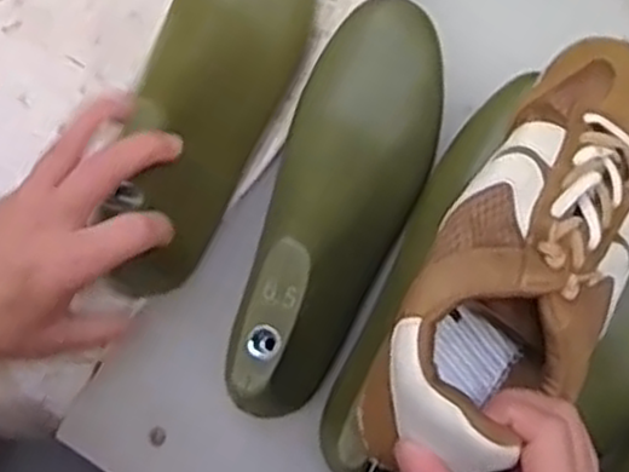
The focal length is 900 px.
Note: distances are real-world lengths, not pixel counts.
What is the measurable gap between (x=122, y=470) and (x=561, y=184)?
0.938 feet

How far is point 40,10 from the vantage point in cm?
55.8

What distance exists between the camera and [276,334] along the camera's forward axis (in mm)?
429

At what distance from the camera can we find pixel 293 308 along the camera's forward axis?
42.8 centimetres

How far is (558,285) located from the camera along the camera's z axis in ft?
1.21

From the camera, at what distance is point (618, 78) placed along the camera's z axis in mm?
420

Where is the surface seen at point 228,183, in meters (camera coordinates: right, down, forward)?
(-0.049, -0.030, 0.508)

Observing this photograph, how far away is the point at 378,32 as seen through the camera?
0.50 meters

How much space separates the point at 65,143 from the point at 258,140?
4.59 inches

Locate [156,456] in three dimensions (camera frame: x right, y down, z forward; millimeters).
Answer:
(-87, 122, 507)

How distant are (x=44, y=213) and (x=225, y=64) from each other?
0.426 ft

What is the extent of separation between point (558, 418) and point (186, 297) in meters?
0.24

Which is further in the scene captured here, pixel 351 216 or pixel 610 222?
pixel 351 216

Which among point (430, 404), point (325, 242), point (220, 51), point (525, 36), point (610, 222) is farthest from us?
point (525, 36)

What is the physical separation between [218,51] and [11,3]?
162 millimetres

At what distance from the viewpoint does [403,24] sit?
0.50 metres

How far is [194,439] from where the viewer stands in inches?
20.05

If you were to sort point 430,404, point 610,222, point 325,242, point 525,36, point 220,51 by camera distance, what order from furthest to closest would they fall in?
point 525,36
point 220,51
point 325,242
point 610,222
point 430,404

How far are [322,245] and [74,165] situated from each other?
12.4cm

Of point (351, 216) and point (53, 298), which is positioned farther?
point (351, 216)

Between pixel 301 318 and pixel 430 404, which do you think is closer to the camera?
pixel 430 404

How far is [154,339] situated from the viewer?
0.52m

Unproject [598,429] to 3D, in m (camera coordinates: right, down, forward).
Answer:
(0.145, 0.098, 0.461)
